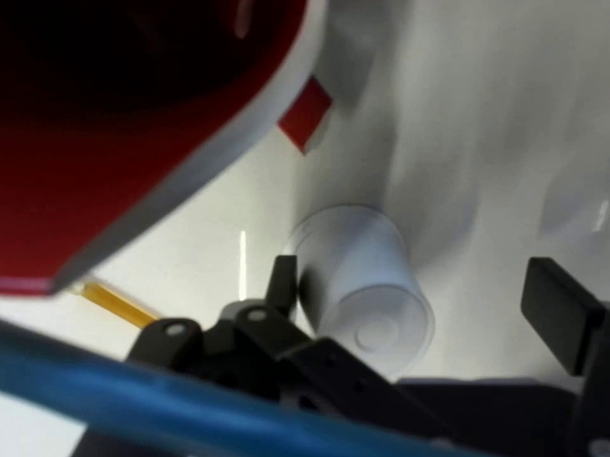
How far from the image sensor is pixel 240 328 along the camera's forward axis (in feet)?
0.370

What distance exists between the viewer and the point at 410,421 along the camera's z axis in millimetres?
74

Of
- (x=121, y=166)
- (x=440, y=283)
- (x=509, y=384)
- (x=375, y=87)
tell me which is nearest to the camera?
(x=121, y=166)

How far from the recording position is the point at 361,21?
6.02 inches

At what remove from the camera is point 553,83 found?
17.1 cm

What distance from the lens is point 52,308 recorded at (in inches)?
6.90

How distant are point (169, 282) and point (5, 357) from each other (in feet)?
0.350

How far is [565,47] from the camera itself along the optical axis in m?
0.166

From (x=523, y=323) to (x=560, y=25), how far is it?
129mm

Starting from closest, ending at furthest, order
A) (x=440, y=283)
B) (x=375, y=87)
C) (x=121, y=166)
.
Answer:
(x=121, y=166) → (x=375, y=87) → (x=440, y=283)

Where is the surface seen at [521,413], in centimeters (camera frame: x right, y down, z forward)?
(4.1, 3.5, 8.6)

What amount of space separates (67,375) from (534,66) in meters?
0.173

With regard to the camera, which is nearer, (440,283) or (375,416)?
(375,416)

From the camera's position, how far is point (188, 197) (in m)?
0.074

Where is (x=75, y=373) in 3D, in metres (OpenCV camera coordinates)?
(-0.035, 0.022, 0.073)

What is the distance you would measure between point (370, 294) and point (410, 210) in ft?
0.192

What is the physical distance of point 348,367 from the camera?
0.090m

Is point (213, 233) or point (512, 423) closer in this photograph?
point (512, 423)

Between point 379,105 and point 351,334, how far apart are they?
81 mm

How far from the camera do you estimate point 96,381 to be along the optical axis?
0.073 metres

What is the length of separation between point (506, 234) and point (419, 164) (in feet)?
0.175

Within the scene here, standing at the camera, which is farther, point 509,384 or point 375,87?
point 375,87

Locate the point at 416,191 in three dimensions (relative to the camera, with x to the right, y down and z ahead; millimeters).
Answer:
(43, -14, 180)
